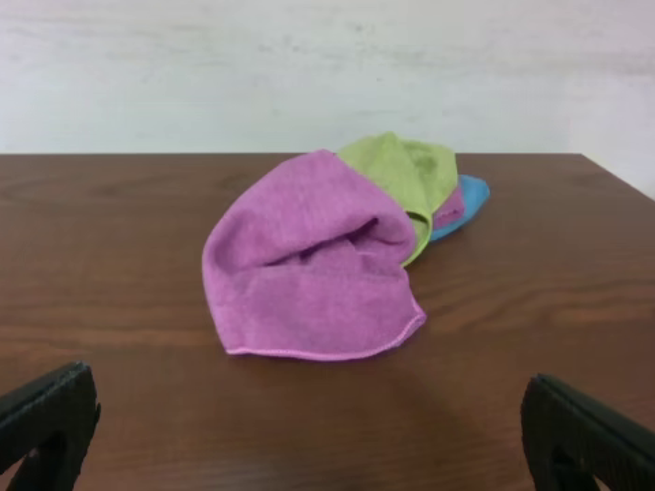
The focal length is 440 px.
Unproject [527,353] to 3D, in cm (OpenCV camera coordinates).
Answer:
(15.1, 8.2, 34.2)

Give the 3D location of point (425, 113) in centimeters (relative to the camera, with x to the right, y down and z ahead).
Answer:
(14.0, -19.0, 64.5)

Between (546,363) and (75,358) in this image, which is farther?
(546,363)

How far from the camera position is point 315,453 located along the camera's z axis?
262 mm

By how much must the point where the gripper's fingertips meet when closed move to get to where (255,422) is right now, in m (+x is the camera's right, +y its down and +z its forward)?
(-0.040, 0.076, 0.180)

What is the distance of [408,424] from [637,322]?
237mm

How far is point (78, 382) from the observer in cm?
8.5

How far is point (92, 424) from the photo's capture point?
90 millimetres

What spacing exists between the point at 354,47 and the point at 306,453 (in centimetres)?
50.2

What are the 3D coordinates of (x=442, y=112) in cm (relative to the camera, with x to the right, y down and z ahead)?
(16.6, -19.3, 64.8)

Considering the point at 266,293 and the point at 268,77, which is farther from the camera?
the point at 268,77

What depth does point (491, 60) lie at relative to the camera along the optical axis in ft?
2.03

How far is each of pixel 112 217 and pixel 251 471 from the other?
0.32 m

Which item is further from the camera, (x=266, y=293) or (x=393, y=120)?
(x=393, y=120)

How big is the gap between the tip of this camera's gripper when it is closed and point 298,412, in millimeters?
203

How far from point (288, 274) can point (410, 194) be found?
0.14m

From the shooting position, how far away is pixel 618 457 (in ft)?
0.23

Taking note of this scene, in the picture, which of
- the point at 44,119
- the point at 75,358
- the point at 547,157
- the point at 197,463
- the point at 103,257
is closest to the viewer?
the point at 197,463

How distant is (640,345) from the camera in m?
0.36

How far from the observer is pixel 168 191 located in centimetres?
50.4

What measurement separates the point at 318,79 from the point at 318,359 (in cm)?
41.4

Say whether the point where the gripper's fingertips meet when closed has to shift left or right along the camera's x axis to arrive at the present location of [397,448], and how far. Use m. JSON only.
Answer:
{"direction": "right", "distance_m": 0.047}

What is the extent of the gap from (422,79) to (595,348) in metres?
0.42

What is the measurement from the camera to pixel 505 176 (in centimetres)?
60.5

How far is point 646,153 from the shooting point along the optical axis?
2.444 ft

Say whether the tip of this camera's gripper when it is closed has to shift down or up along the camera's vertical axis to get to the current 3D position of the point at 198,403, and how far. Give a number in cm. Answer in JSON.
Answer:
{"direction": "down", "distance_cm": 6.7}

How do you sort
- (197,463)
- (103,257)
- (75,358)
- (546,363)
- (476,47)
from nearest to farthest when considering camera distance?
(197,463), (75,358), (546,363), (103,257), (476,47)
